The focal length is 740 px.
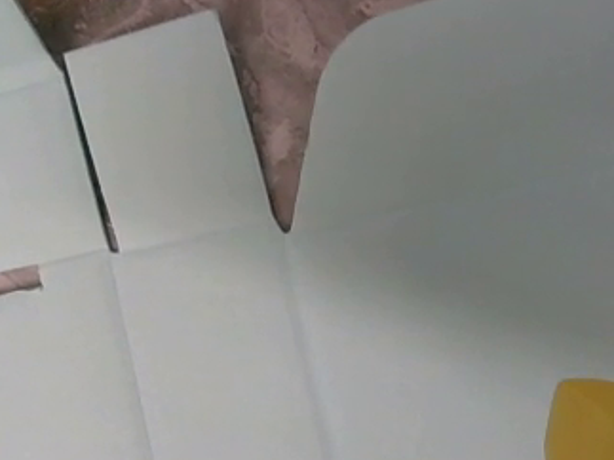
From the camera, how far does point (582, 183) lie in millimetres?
146

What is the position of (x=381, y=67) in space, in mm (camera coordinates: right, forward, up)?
(15, 151, 33)

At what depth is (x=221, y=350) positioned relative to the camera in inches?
6.40

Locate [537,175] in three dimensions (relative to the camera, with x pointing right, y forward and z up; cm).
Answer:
(4.5, 14.8, 1.1)

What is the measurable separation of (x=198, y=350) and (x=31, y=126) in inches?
2.48

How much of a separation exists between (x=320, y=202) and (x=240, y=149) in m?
0.021

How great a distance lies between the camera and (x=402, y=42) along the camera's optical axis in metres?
0.150

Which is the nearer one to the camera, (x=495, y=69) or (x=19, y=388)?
(x=495, y=69)

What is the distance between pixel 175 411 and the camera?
16.6cm

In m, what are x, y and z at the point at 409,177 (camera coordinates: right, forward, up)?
(0.021, 0.152, 0.011)

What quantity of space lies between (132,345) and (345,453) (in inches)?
2.01

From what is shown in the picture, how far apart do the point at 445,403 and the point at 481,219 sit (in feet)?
0.123

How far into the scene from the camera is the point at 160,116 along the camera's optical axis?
160 mm

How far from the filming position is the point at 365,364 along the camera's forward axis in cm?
15.7

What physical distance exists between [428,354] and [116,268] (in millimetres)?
69

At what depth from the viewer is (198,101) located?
0.159 meters

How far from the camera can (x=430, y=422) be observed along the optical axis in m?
0.156

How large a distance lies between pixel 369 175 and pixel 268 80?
2.9 centimetres

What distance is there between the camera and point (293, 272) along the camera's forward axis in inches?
6.23

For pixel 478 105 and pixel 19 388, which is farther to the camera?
pixel 19 388
